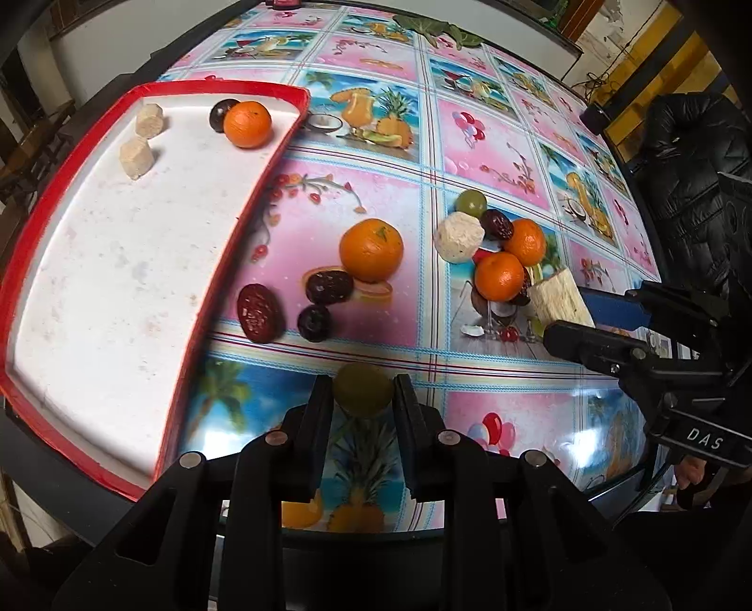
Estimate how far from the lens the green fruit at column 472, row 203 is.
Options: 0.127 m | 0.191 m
0.191 m
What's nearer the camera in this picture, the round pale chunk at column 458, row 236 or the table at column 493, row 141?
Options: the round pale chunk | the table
the round pale chunk
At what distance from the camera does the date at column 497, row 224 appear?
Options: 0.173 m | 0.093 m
0.173 m
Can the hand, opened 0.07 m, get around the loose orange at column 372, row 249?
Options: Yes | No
Yes
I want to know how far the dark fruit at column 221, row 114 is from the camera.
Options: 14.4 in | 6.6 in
6.6 in
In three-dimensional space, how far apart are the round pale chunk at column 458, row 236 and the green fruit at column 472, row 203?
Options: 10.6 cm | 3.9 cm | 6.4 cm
3.9 cm
